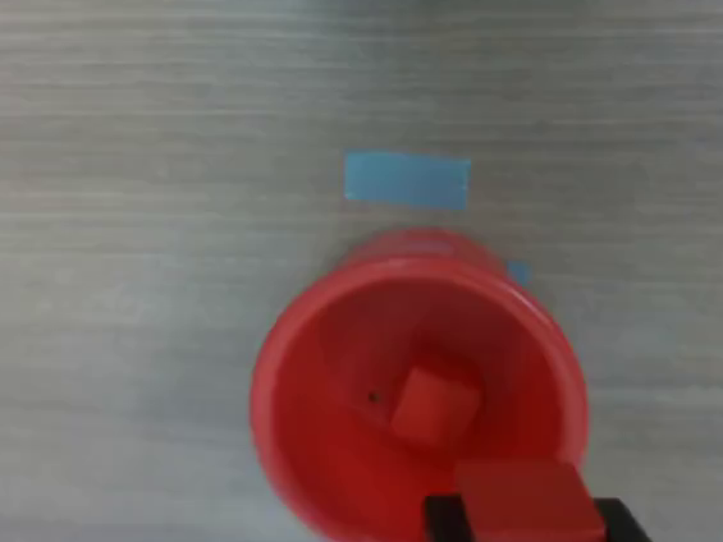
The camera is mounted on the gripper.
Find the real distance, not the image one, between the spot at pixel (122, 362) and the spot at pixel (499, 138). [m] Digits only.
0.166
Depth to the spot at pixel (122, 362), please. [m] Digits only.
0.306
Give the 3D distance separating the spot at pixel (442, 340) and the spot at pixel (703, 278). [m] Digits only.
0.094
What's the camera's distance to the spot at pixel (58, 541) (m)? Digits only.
0.330
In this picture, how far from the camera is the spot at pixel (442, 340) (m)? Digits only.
0.284
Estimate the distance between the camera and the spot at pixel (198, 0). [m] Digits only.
0.268
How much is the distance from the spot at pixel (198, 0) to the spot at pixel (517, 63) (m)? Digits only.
0.110
